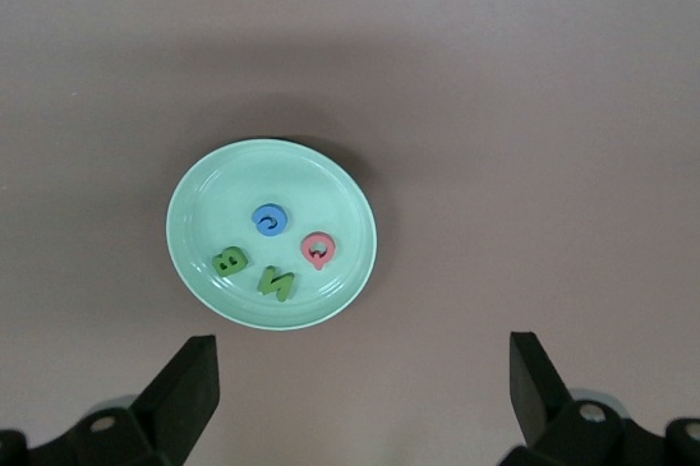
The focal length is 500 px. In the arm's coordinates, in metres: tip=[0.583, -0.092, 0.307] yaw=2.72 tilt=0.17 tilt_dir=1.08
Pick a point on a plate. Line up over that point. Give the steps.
Plate: pixel (247, 175)
Where the gripper would land: (384, 132)
Gap right in the image ≈ -0.131 m
Gap up in the image ≈ -0.039 m
Image right, in the arm's axes = (cos(yaw), sin(yaw)) = (cos(2.72), sin(2.72)) = (-0.912, 0.409)
Image up, in the arm's axes = (-sin(yaw), cos(yaw)) = (-0.409, -0.912)
Move = gap right · image right + gap up · image up = -0.131 · (-0.912, 0.409) + (-0.039) · (-0.409, -0.912) = (0.135, -0.018) m
New position = tip + move = (0.583, -0.092) + (0.135, -0.018) = (0.718, -0.110) m
Length of the move = √(0.135² + (-0.018)²) = 0.136 m
Lined up before the move (within 0.02 m)? 0.136 ≥ 0.02, so no
